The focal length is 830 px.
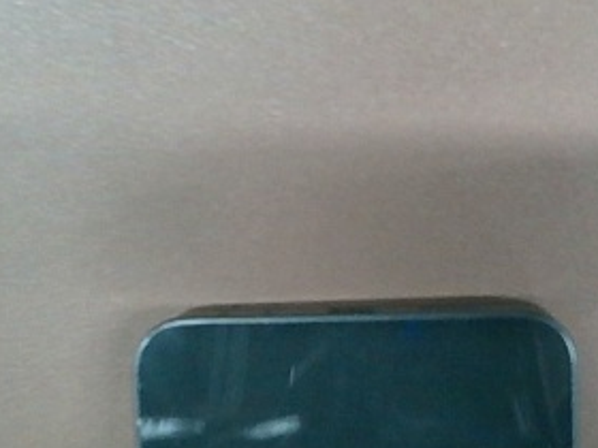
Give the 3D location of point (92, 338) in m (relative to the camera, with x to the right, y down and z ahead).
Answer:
(-0.036, 0.021, 0.155)

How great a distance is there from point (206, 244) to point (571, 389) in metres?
0.07

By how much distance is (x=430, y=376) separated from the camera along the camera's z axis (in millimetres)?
137

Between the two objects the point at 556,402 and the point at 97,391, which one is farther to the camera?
the point at 97,391

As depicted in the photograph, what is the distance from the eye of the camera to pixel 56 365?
15.7 cm

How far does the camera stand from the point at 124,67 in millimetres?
148

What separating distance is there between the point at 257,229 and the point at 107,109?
0.107 feet

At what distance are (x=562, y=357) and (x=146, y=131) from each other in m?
0.08

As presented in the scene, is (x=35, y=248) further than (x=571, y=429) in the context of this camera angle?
Yes

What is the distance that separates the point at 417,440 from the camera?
138 mm

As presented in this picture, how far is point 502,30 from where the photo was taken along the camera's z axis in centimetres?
14.1

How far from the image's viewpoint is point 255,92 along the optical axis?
5.78 inches

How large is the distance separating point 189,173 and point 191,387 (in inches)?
1.45

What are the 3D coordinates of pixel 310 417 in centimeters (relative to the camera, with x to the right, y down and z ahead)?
(0.2, 3.3, 14.1)

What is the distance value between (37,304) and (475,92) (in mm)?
86

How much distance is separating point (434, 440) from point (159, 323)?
51 mm

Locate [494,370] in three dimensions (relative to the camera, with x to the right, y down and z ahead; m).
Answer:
(0.033, 0.025, 0.136)

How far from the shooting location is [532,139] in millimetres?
143

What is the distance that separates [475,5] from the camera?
0.463ft

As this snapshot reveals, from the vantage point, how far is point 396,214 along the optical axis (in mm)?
147

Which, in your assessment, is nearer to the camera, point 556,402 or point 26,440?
point 556,402
